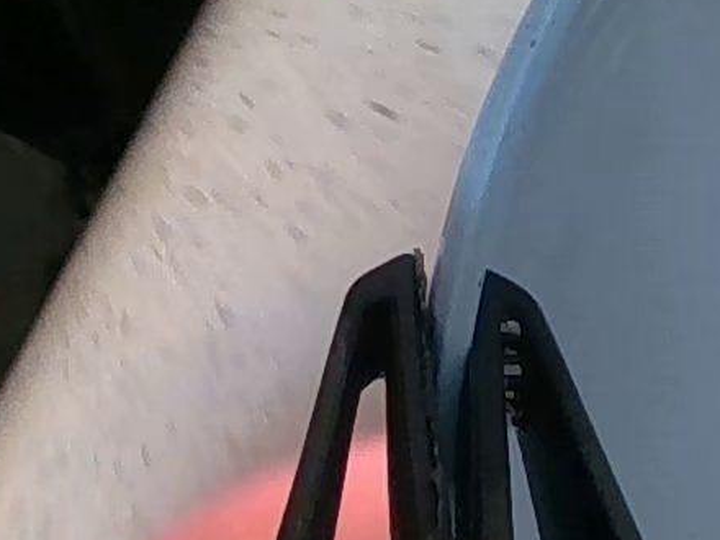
What is the distance between the camera and the point at 218,131 (inches)? No need to be exact. -> I'd estimate 9 in.
4 in: is the point at 123,144 farther than that from the camera? -> Yes.
Estimate the real-world distance between the point at 398,53 and the point at 208,423. Report lengths in inches. No need to be exact. -> approx 4 in
From the camera, how far is the point at 208,423 (inches)? No need to be exact. -> Approximately 9 in.
How far does the camera sit from the point at 398,53 (inches)? No need to be exact. -> 9 in, roughly.
